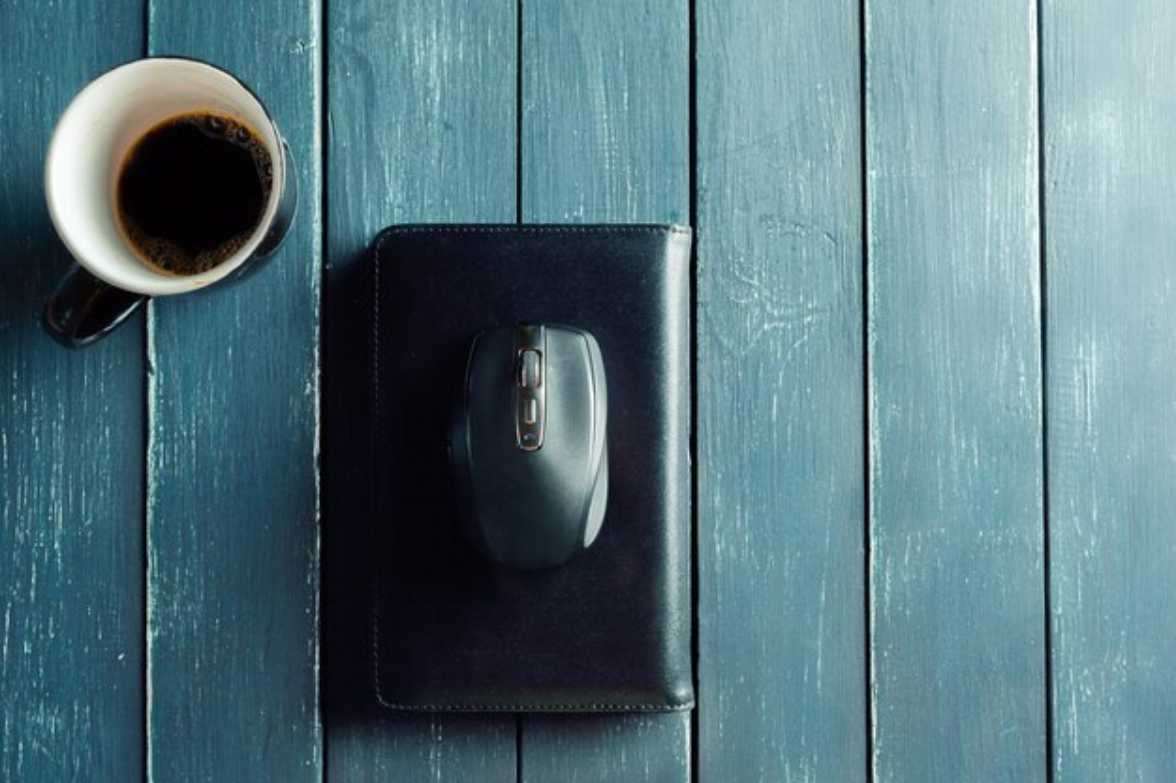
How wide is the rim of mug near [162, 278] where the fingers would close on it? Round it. I'd estimate 9 cm.
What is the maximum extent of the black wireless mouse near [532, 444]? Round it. It's about 9 cm long.
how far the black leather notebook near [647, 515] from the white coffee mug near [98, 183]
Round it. I'd say 26 cm.
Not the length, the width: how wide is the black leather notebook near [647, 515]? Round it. My estimate is 13 cm.
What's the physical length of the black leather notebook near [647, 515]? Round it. About 20 cm.
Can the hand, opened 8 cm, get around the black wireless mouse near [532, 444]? yep
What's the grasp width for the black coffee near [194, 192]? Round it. Something like 7 cm.
